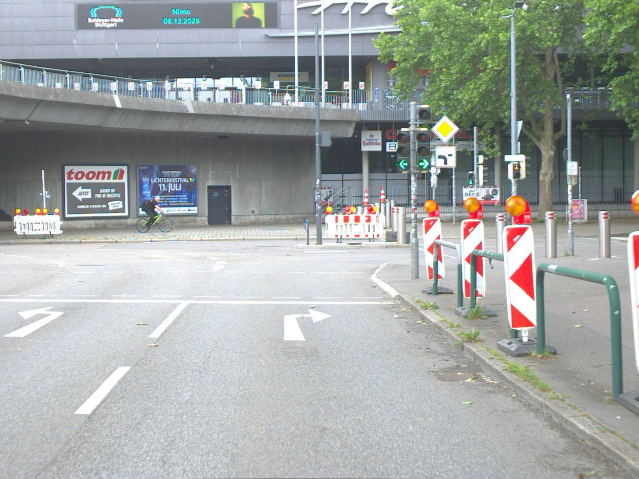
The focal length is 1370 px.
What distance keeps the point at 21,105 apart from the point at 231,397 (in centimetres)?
4900

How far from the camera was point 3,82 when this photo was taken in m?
55.7

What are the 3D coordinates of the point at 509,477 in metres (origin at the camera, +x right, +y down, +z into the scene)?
(1.11, 1.38, 8.01)

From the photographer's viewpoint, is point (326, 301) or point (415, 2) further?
point (415, 2)

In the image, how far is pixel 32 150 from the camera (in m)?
68.0

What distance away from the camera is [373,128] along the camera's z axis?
258 ft

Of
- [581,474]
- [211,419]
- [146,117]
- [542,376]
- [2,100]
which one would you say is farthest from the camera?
[146,117]

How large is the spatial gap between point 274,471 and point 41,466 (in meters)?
1.37

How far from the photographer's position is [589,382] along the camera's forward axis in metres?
11.4

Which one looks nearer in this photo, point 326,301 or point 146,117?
point 326,301

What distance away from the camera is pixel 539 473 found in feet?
26.4

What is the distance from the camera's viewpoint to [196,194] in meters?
72.6

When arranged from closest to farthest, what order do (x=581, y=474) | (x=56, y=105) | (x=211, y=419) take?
(x=581, y=474) → (x=211, y=419) → (x=56, y=105)

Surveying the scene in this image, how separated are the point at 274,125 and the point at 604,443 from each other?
2467 inches

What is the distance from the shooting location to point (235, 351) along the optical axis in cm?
1477

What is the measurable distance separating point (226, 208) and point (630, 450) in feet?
219

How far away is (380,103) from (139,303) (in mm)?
52543

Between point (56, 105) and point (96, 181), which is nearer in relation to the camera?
point (56, 105)

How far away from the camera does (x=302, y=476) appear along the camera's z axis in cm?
792

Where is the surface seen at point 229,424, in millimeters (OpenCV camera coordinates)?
(-638, 1304, 9712)

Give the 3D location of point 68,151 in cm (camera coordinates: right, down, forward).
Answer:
(-1257, -440, 6818)

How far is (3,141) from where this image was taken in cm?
6792

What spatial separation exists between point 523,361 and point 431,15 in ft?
171
